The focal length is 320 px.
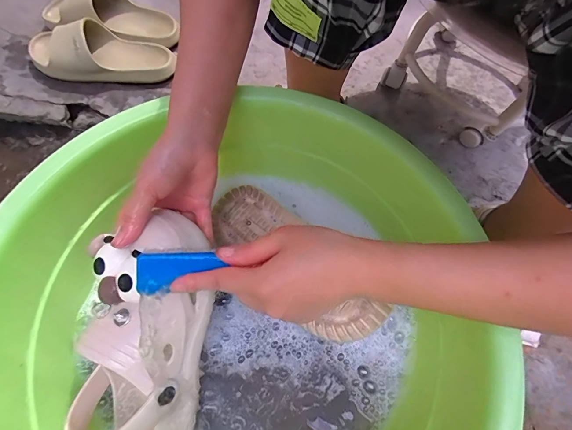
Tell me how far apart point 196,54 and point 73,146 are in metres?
0.155

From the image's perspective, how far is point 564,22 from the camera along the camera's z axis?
168mm

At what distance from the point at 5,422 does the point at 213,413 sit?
17.0 centimetres

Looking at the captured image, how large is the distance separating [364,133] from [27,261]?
36.2cm

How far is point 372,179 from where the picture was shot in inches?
14.31

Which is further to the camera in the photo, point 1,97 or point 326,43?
point 1,97

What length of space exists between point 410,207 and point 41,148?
0.610 m

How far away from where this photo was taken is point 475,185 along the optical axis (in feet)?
1.688

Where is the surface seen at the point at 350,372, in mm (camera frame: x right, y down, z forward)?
(71, 172, 353)

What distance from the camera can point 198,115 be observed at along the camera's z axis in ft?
0.969

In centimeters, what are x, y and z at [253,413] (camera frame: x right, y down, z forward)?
(-3.3, 20.8, 34.2)

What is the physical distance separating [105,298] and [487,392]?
1.102ft

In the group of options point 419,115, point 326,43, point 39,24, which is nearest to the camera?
point 326,43

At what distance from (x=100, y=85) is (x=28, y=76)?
0.128m

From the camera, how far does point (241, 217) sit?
393 millimetres

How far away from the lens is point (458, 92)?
588mm

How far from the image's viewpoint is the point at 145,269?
26.0cm

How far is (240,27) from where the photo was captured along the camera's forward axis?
299mm

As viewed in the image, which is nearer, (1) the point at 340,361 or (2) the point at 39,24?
(1) the point at 340,361

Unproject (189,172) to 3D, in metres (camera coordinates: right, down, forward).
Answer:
(-0.093, -0.042, 0.307)

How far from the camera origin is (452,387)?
11.10 inches

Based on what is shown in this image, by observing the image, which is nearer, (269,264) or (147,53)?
(269,264)

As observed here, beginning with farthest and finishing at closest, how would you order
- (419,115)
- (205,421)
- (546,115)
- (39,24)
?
(39,24) > (419,115) > (205,421) > (546,115)
